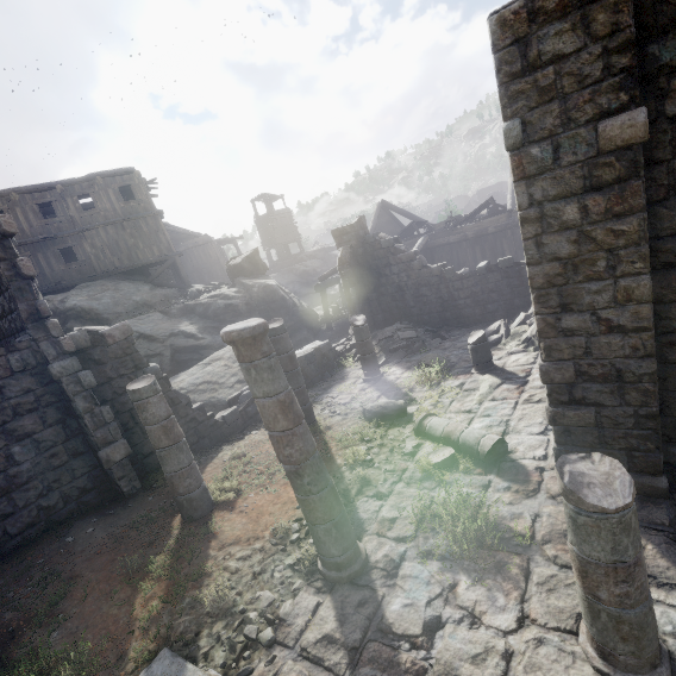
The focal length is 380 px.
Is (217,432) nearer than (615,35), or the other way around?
(615,35)

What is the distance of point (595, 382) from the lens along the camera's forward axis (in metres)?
5.13

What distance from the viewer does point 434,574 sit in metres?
5.17

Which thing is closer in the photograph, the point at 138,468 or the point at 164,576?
the point at 164,576

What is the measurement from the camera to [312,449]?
17.0 feet

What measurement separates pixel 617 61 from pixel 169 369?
723 inches

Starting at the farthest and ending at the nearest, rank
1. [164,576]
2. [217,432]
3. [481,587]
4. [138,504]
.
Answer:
[217,432], [138,504], [164,576], [481,587]

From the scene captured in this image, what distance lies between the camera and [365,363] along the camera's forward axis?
516 inches

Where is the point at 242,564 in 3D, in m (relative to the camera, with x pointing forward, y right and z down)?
(6.20, -1.54, 3.67)

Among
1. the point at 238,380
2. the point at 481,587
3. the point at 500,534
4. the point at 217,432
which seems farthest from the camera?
the point at 238,380

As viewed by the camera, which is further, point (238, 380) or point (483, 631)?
point (238, 380)

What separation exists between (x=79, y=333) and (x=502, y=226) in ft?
62.4

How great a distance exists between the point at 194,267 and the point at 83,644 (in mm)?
40034

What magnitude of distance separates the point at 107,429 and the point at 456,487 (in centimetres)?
724

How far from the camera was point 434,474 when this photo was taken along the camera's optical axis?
22.9 feet

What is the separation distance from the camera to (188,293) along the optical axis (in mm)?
22573

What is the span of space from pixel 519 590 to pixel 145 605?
5.28 m

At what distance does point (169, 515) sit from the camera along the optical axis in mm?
7815

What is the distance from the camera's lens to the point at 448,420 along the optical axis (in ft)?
27.0

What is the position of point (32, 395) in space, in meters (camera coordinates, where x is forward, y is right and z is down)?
(7.94, -6.20, 1.18)

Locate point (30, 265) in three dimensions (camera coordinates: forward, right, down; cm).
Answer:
(777, -611, -143)

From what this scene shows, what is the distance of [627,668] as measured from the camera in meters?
3.43

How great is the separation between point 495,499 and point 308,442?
303cm
